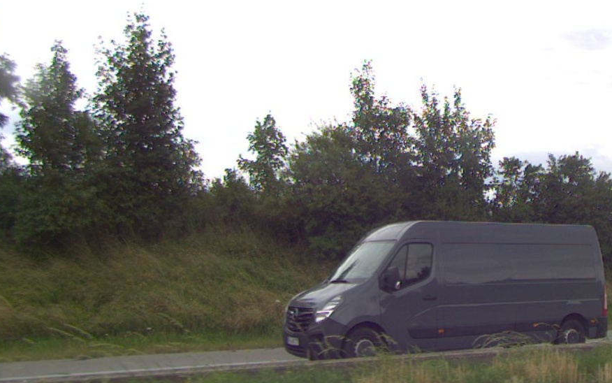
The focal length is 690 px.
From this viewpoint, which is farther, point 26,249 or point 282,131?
point 282,131

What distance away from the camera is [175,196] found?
2221 cm

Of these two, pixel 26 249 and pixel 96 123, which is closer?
pixel 26 249

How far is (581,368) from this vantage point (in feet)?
12.2

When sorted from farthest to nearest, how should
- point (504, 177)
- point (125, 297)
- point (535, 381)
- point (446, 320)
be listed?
point (504, 177) → point (125, 297) → point (446, 320) → point (535, 381)

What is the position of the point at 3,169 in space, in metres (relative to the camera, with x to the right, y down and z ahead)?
(-9.96, -0.61, 25.28)

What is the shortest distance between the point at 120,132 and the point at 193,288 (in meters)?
5.42

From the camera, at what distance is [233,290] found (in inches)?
776

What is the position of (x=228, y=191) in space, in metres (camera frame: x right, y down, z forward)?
(-2.49, 0.01, 24.02)

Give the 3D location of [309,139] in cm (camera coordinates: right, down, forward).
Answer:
(20, -167, 2388)

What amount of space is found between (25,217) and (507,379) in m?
18.6

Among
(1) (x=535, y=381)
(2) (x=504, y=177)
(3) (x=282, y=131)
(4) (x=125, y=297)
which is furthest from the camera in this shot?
(2) (x=504, y=177)

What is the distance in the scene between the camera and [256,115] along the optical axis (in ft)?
82.6

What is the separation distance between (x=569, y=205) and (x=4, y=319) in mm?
20671

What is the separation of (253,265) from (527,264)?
11.0m

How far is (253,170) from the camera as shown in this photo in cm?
2427

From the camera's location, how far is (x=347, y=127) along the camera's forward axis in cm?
2484

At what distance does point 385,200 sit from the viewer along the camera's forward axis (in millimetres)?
24440

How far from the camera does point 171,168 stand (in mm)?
22000

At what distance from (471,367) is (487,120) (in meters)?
24.8

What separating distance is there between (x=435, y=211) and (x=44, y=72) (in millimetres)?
14997

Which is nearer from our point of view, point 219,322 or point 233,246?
point 219,322

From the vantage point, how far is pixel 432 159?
27.7m
